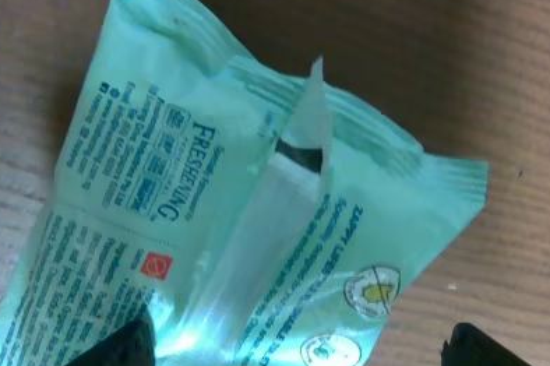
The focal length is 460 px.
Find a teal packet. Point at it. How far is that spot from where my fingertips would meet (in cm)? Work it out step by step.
Where the fingertips would meet: pixel (290, 348), depth ≈ 9.5 cm
Teal packet: pixel (253, 210), depth ≈ 8.4 cm
Ahead = object depth − fingertip depth = 8.4 − 9.5 = -1.1 cm
Right of the fingertips ≈ -0.7 cm
Down from the fingertips ≈ -3.0 cm
Straight-line distance = √(ahead² + right² + down²) = √((-1.1)² + (-0.7)² + (-3.0)²) = 3.3 cm
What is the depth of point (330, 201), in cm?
8.4
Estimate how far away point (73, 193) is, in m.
0.084
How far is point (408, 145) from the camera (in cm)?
9.1
